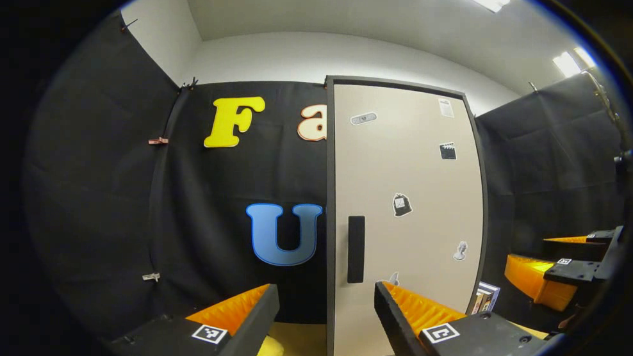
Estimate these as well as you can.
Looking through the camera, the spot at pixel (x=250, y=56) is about 1.04 meters away.
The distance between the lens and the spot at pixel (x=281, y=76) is 1.03 meters.
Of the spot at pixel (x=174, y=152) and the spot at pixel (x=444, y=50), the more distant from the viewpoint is the spot at pixel (x=444, y=50).
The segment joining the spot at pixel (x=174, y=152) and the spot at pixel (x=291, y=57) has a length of 0.91 meters.
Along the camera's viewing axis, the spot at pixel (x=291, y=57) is 1.07 meters out.
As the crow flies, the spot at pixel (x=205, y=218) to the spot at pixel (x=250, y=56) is 1.11 meters.
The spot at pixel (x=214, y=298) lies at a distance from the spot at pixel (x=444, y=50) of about 2.37 meters.
